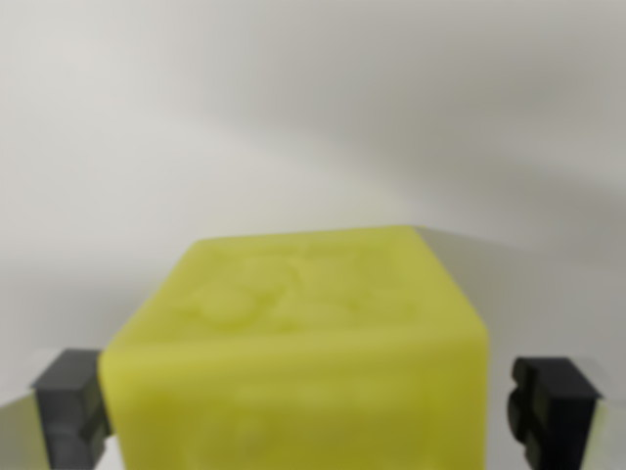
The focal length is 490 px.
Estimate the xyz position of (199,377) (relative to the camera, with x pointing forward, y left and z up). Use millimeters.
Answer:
(68, 17, -19)

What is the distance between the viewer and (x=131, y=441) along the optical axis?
2.77 inches

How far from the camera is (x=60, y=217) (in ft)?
0.375

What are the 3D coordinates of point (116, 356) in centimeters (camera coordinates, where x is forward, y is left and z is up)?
(6.8, 2.8, -1.6)

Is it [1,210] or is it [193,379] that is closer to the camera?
[193,379]

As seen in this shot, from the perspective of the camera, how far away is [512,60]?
0.104m

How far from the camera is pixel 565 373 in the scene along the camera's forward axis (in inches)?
3.76

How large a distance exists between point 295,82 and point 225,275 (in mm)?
44

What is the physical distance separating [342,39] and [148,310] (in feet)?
0.217

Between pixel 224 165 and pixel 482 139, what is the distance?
0.188 feet

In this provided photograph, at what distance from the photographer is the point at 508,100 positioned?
0.349 ft

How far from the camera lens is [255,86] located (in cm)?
10.6

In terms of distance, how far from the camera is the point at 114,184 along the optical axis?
11.2cm

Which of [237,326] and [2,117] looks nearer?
[237,326]

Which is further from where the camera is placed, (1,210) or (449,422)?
(1,210)

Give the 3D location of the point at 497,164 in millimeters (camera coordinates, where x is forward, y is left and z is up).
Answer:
(110, -39, 16)

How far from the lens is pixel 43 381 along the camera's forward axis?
3.47 inches

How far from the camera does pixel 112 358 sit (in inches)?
2.68

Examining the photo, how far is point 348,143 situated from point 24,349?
9.4cm

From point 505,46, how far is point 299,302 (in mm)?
69

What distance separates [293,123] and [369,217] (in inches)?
1.07
